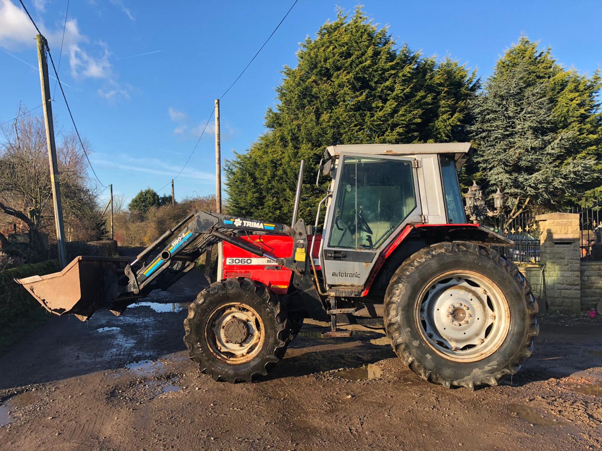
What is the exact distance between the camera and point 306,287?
4551 mm

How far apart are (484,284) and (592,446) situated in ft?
5.12

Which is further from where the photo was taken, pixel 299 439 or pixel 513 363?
pixel 513 363

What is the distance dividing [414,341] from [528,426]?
112cm

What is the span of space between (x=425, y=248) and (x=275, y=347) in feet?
6.29

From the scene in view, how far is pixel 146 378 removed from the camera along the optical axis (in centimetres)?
443

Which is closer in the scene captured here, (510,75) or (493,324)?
(493,324)

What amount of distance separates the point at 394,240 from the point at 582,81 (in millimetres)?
16579

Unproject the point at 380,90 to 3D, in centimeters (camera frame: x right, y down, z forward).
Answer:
(261, -447, 1271)

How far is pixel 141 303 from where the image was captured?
9617mm

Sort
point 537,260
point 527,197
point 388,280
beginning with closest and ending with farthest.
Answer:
point 388,280, point 537,260, point 527,197

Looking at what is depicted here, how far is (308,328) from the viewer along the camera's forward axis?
682cm

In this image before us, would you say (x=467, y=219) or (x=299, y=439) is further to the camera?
(x=467, y=219)

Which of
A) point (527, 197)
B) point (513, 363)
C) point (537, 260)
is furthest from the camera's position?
point (527, 197)

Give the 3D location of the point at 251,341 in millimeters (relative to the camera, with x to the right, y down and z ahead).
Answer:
(-542, 1283, 4262)

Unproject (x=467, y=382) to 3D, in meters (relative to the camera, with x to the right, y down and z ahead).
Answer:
(1.63, 1.54, 3.79)

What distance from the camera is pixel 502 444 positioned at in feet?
9.67

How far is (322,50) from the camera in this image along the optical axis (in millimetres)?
13359

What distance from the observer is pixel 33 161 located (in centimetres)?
1412

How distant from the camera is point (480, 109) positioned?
1422cm

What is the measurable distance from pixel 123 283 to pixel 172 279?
659mm

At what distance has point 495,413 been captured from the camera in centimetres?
345

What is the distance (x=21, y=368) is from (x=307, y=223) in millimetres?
8929
